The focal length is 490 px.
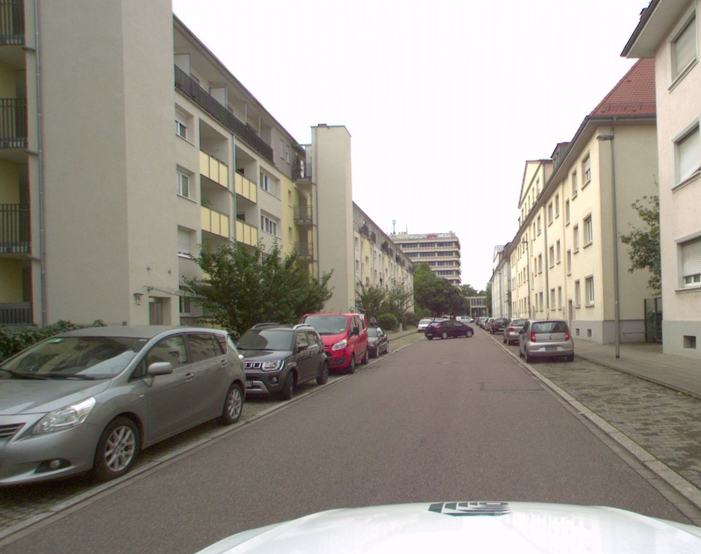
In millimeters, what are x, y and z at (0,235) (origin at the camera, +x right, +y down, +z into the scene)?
(-9421, -1053, 16418)

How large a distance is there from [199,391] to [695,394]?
8163 millimetres

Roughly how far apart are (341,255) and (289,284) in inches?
572

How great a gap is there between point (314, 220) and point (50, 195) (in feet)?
80.4

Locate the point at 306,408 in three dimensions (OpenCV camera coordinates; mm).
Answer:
(-746, 2418, 9321)

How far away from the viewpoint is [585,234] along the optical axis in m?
23.8

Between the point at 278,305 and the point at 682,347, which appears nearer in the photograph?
the point at 682,347

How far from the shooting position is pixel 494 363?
15757 millimetres

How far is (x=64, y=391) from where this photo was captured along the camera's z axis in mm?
5548

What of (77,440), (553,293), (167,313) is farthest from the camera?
(553,293)

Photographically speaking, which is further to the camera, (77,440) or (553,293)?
(553,293)

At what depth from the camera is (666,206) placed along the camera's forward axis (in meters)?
13.8

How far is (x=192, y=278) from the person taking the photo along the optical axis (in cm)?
2572

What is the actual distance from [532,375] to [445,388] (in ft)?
10.3

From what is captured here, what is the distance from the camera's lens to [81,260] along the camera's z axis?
591 inches

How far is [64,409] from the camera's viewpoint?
18.2 ft

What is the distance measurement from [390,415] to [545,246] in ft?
103

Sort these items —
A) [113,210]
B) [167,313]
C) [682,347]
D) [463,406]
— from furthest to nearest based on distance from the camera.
[167,313], [113,210], [682,347], [463,406]

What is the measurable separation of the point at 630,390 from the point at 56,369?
907 centimetres

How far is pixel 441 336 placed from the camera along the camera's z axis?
35.3 m

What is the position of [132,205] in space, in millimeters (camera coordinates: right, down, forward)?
(-5626, -1837, 15119)

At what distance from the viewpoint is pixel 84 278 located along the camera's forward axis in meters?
14.9
